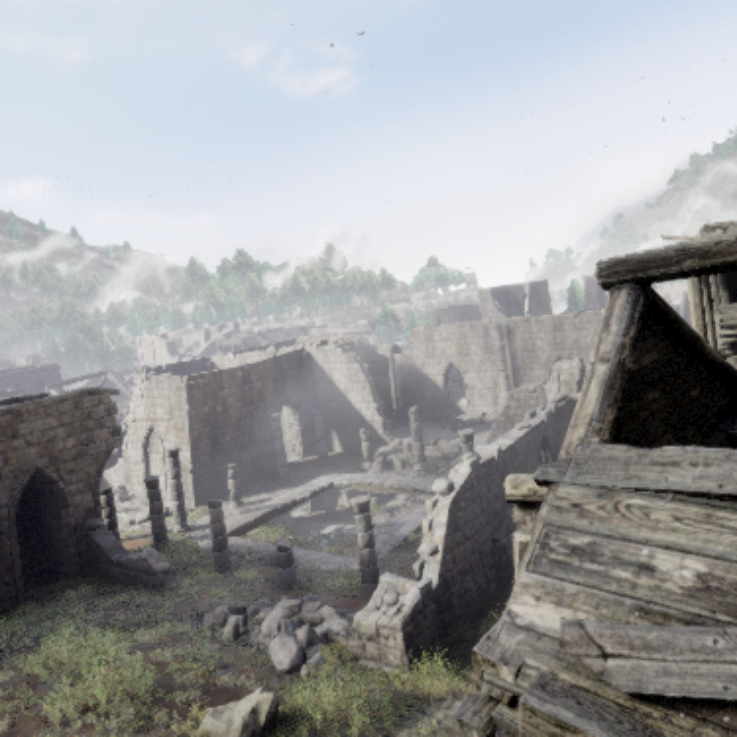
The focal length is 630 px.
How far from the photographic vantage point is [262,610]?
18700 mm

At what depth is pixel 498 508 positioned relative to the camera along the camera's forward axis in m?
20.3

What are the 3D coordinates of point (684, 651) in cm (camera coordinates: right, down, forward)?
(206, 179, 440)

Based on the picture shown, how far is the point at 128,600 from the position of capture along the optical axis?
791 inches

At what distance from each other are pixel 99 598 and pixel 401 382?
31.8 meters

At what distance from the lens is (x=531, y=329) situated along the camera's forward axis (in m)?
43.0

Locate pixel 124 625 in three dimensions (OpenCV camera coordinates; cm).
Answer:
(-657, 678, 1831)

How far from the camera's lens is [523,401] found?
34026 mm

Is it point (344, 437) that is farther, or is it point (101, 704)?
point (344, 437)

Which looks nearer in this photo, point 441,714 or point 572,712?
point 572,712

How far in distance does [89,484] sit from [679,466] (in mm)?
22385

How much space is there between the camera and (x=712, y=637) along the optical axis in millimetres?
4377

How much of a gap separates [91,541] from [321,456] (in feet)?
56.6

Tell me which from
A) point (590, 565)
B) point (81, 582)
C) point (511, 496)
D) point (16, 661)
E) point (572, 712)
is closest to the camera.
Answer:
point (572, 712)

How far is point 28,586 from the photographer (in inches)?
975

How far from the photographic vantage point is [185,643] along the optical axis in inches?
658

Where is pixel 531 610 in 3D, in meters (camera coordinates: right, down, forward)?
(1.30, 1.87, 5.33)

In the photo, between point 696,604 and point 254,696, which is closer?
point 696,604

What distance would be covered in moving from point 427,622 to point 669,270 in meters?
11.3

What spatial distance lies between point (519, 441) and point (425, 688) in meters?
9.33

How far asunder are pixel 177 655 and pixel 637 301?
44.0ft

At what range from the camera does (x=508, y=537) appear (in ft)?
65.9

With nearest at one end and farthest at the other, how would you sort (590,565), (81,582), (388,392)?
(590,565) < (81,582) < (388,392)
